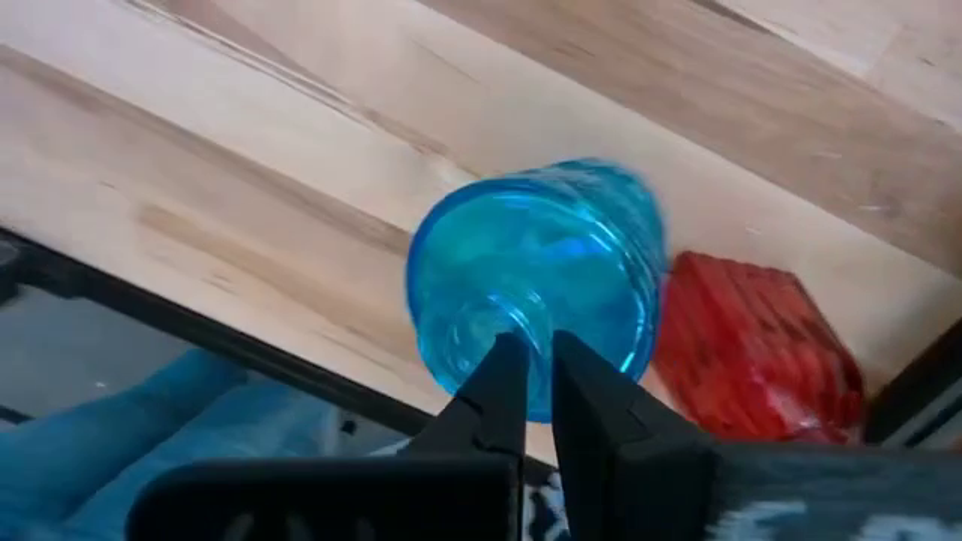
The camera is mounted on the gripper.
- If the robot clears objects from right to left in the image, which does it pick first, the blue vase near (541,293) or the red vase near (752,353)?
- The red vase
- Imagine showing someone this image flipped left-to-right; which object would they see farther left, the red vase near (752,353) or the blue vase near (541,293)?
- The red vase
